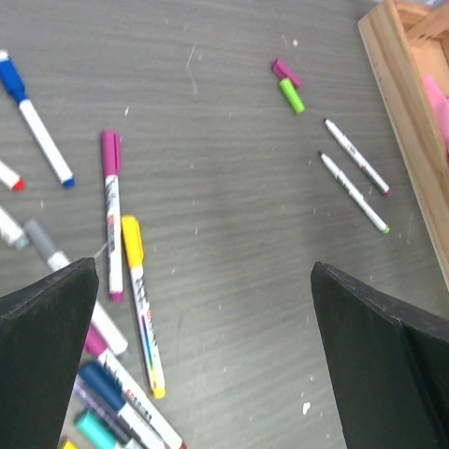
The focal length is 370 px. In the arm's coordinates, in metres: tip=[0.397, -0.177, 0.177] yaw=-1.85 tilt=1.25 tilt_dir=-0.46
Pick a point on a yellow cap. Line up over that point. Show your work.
Yellow cap: pixel (132, 238)
Going straight down, the gripper lands at: (108, 304)
Gap right in the image ≈ 0.011 m
Gap up in the image ≈ 0.052 m
Image right, in the arm's axes = (cos(yaw), sin(yaw)) = (cos(-1.85), sin(-1.85)) = (-0.276, -0.961)
Image up, in the arm's axes = (-sin(yaw), cos(yaw)) = (0.961, -0.276)
Move = gap right * image right + gap up * image up = 0.011 * (-0.276, -0.961) + 0.052 * (0.961, -0.276) = (0.047, -0.025) m
Goal = tip + move = (0.397, -0.177) + (0.047, -0.025) = (0.444, -0.202) m
Distance to move = sqrt(0.047^2 + (-0.025)^2) = 0.053 m
Already lined up (within 0.02 m)? 0.053 >= 0.02, so no
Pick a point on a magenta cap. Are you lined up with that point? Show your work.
Magenta cap: pixel (280, 67)
Going straight down, the gripper lands at: (108, 304)
Gap right in the image ≈ 0.166 m
Gap up in the image ≈ 0.277 m
Image right, in the arm's axes = (cos(yaw), sin(yaw)) = (cos(-1.85), sin(-1.85)) = (-0.276, -0.961)
Image up, in the arm's axes = (-sin(yaw), cos(yaw)) = (0.961, -0.276)
Move = gap right * image right + gap up * image up = 0.166 * (-0.276, -0.961) + 0.277 * (0.961, -0.276) = (0.220, -0.236) m
Goal = tip + move = (0.397, -0.177) + (0.220, -0.236) = (0.617, -0.413) m
Distance to move = sqrt(0.220^2 + (-0.236)^2) = 0.323 m
Lined up (within 0.02 m)? 0.323 >= 0.02, so no
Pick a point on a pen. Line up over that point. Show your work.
Pen: pixel (4, 65)
Going straight down, the gripper lands at: (108, 304)
Gap right in the image ≈ -0.100 m
Gap up in the image ≈ 0.169 m
Image right, in the arm's axes = (cos(yaw), sin(yaw)) = (cos(-1.85), sin(-1.85)) = (-0.276, -0.961)
Image up, in the arm's axes = (-sin(yaw), cos(yaw)) = (0.961, -0.276)
Move = gap right * image right + gap up * image up = -0.100 * (-0.276, -0.961) + 0.169 * (0.961, -0.276) = (0.190, 0.049) m
Goal = tip + move = (0.397, -0.177) + (0.190, 0.049) = (0.587, -0.128) m
Distance to move = sqrt(0.190^2 + 0.049^2) = 0.196 m
Already lined up (within 0.02 m)? 0.196 >= 0.02, so no
